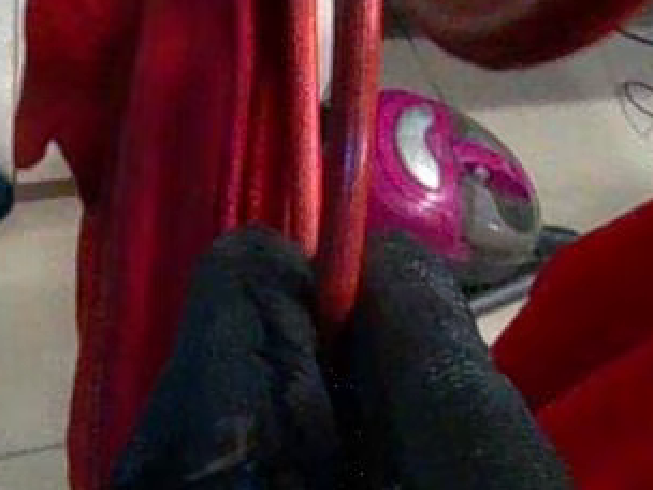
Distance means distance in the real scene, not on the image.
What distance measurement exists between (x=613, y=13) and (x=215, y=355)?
0.04m

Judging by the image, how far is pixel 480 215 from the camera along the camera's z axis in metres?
0.94

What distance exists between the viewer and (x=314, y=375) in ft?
0.23

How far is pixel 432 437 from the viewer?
0.212 ft

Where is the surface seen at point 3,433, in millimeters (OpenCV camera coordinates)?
(-316, 184, 829)

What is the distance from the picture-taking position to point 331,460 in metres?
0.07

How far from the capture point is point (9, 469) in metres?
0.82

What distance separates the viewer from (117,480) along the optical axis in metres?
0.06

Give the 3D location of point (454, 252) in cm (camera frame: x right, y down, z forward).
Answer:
(13.3, 0.7, 93.4)

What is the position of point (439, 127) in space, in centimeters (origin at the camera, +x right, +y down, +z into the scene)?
(12.3, -13.0, 96.6)

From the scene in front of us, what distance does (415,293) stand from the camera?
0.08 m

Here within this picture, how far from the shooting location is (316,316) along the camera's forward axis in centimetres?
8.1

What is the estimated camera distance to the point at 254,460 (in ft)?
0.19
